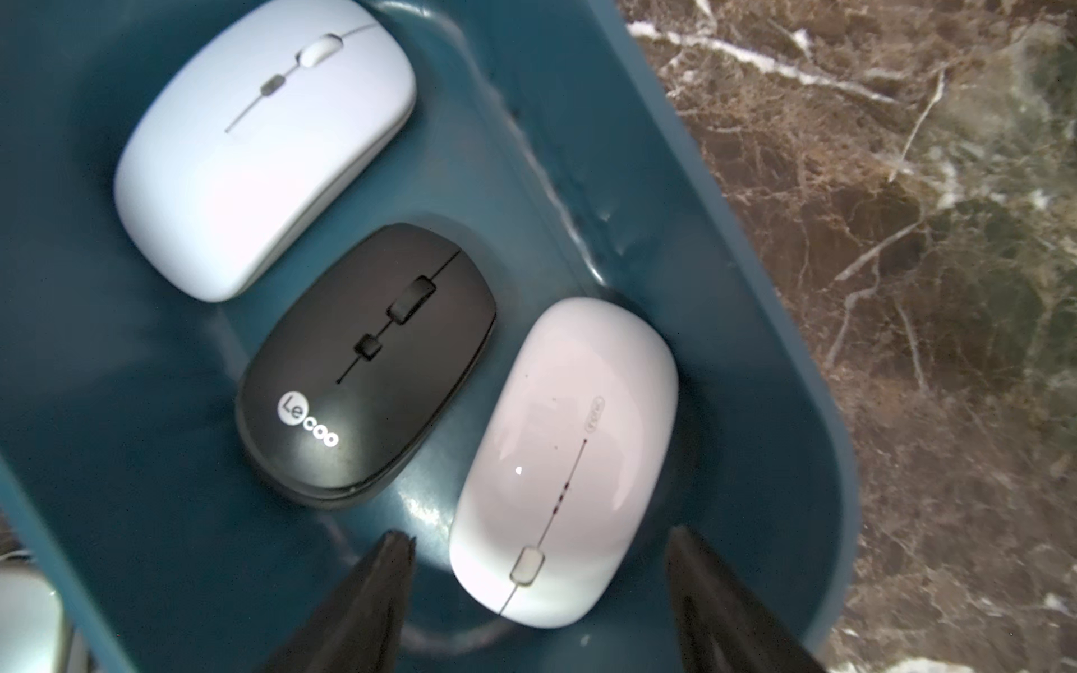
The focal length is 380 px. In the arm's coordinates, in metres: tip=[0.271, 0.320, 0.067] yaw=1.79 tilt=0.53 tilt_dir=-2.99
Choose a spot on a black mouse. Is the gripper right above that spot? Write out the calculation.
Black mouse: pixel (360, 365)
Spot straight below the gripper: (533, 514)
Offset right in the image ~ -0.054 m
Offset up in the image ~ 0.043 m
Image right, in the arm's axes = (cos(yaw), sin(yaw)) = (cos(1.79), sin(1.79)) = (-0.217, 0.976)
Image up, in the arm's axes = (-sin(yaw), cos(yaw)) = (-0.976, -0.217)
Move = offset right * image right + offset up * image up = -0.054 * (-0.217, 0.976) + 0.043 * (-0.976, -0.217) = (-0.030, -0.062) m
New position = tip + move = (0.271, 0.320) + (-0.030, -0.062) = (0.241, 0.258) m
Length of the move = sqrt((-0.030)**2 + (-0.062)**2) = 0.069 m
Lined up (within 0.02 m)? 0.069 >= 0.02, so no
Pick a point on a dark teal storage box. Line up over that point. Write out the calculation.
Dark teal storage box: pixel (540, 160)
Spot straight below the gripper: (533, 514)
Offset right in the image ~ 0.003 m
Offset up in the image ~ 0.119 m
Image right, in the arm's axes = (cos(yaw), sin(yaw)) = (cos(1.79), sin(1.79)) = (-0.217, 0.976)
Image up, in the arm's axes = (-sin(yaw), cos(yaw)) = (-0.976, -0.217)
Move = offset right * image right + offset up * image up = 0.003 * (-0.217, 0.976) + 0.119 * (-0.976, -0.217) = (-0.117, -0.023) m
New position = tip + move = (0.271, 0.320) + (-0.117, -0.023) = (0.154, 0.297) m
Length of the move = sqrt((-0.117)**2 + (-0.023)**2) = 0.119 m
Lined up before moving (within 0.02 m)? 0.119 >= 0.02, so no
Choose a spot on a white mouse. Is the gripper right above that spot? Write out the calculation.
White mouse: pixel (282, 108)
Spot straight below the gripper: (533, 514)
Offset right in the image ~ -0.082 m
Offset up in the image ~ 0.120 m
Image right, in the arm's axes = (cos(yaw), sin(yaw)) = (cos(1.79), sin(1.79)) = (-0.217, 0.976)
Image up, in the arm's axes = (-sin(yaw), cos(yaw)) = (-0.976, -0.217)
Move = offset right * image right + offset up * image up = -0.082 * (-0.217, 0.976) + 0.120 * (-0.976, -0.217) = (-0.099, -0.106) m
New position = tip + move = (0.271, 0.320) + (-0.099, -0.106) = (0.172, 0.214) m
Length of the move = sqrt((-0.099)**2 + (-0.106)**2) = 0.145 m
Lined up (within 0.02 m)? 0.145 >= 0.02, so no
